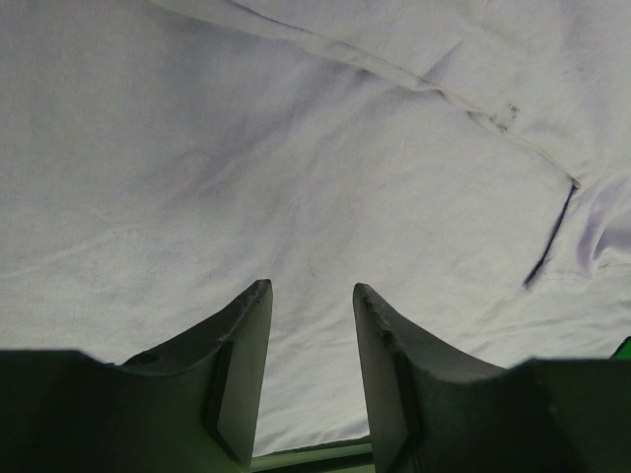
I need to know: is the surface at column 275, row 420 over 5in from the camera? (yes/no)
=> yes
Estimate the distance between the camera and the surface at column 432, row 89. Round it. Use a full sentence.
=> From the viewpoint of this photo, the surface at column 432, row 89 is 7in away.
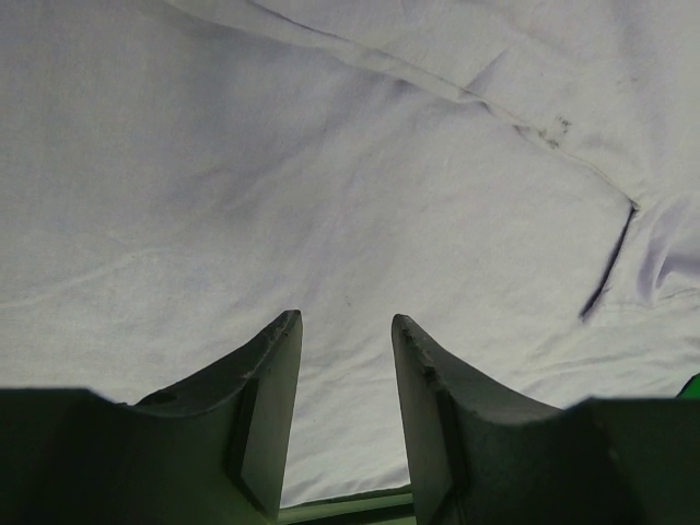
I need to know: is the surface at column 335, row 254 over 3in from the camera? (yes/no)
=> yes
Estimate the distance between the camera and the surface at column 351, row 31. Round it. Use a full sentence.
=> From the viewpoint of this photo, the surface at column 351, row 31 is 6in away.
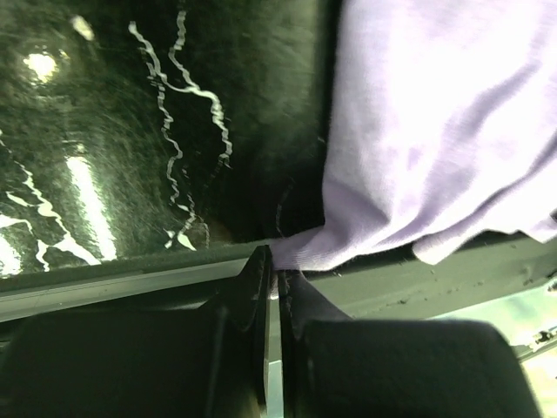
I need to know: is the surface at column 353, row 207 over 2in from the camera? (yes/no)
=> yes
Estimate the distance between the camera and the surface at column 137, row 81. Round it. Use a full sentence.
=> From the viewpoint of this photo, the surface at column 137, row 81 is 3in away.
